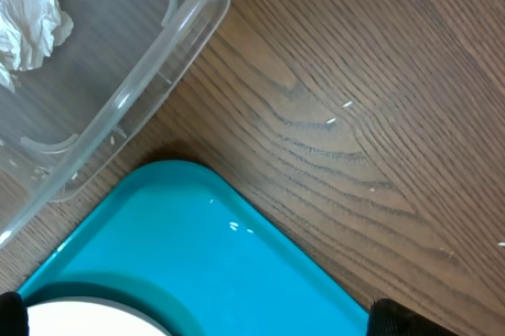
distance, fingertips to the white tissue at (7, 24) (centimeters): 18.3
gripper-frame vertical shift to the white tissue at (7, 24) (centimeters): 6.6 up
